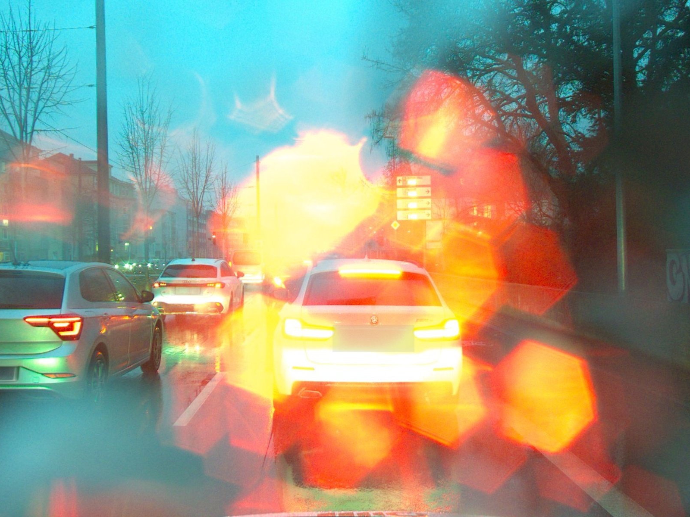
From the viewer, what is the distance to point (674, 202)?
52.4 feet

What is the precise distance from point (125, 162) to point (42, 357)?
18477 millimetres

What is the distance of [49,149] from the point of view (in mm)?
13975

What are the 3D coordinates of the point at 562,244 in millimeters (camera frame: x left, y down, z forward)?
(-5661, -347, 18217)

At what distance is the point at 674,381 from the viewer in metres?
9.38

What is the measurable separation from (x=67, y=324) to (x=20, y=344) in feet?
1.35

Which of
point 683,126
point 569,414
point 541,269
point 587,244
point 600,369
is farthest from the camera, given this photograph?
point 541,269

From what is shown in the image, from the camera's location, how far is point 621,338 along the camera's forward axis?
433 inches

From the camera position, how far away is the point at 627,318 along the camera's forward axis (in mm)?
10750

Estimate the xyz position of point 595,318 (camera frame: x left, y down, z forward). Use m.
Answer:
(-4.29, 0.98, 11.99)

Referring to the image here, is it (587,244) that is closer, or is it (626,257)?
(626,257)

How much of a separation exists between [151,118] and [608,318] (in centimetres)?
1773

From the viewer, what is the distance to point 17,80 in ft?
44.0

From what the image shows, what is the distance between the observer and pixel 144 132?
23806 millimetres

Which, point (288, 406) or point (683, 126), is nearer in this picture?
point (288, 406)

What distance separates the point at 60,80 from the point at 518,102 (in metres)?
13.8

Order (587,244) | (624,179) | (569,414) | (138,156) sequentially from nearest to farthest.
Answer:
(569,414), (624,179), (587,244), (138,156)

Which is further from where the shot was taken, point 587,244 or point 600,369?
point 587,244

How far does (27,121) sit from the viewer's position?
13.7 meters

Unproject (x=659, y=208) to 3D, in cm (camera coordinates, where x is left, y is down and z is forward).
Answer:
(-628, -95, 1398)

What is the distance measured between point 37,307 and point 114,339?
110 centimetres

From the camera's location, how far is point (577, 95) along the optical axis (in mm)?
14341

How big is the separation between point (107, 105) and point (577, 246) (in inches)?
502
